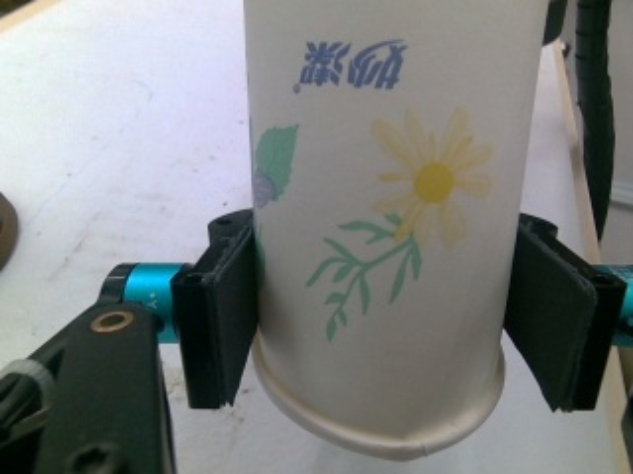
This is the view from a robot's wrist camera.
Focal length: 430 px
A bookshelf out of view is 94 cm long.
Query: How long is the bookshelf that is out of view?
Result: 94 cm
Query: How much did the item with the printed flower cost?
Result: Can't tell from the photo
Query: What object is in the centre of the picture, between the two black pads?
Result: A paper cup
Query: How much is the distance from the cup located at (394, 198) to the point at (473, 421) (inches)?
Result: 2.1 inches
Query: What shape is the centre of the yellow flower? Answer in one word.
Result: Round
